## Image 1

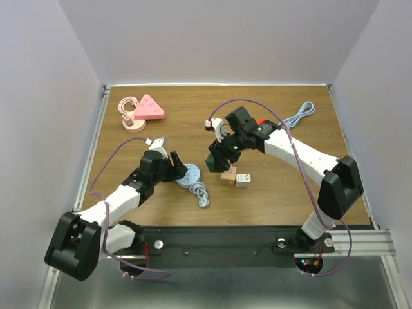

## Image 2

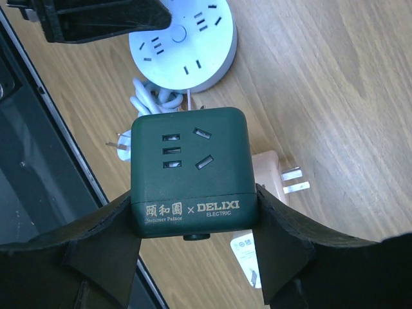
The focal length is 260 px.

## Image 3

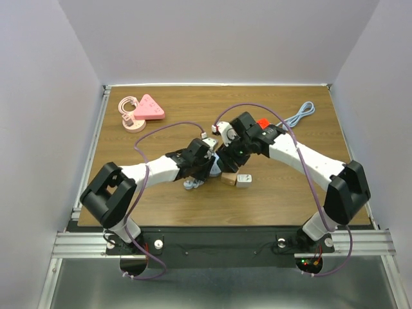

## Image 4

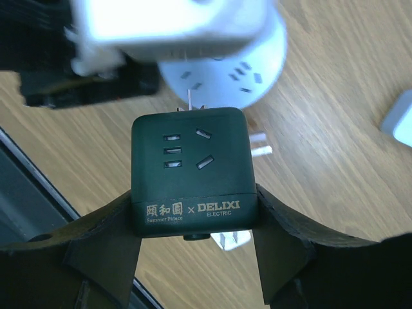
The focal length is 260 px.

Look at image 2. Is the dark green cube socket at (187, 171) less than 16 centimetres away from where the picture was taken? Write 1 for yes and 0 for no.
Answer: 1
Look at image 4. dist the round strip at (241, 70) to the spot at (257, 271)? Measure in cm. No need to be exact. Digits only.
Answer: 23
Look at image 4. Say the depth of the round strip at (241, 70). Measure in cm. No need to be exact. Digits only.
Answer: 21
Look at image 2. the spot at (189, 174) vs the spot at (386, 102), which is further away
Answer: spot at (386, 102)
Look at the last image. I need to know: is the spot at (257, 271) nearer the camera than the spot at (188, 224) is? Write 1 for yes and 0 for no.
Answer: 0
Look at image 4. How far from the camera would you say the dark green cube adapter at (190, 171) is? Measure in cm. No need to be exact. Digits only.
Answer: 11
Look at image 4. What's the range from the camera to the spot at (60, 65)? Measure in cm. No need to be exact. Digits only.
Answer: 10
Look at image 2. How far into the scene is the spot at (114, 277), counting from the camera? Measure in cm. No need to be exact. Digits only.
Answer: 10
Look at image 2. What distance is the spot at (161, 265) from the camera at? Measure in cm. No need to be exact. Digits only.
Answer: 33
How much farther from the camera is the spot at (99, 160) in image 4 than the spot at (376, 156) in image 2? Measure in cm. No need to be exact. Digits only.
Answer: 4
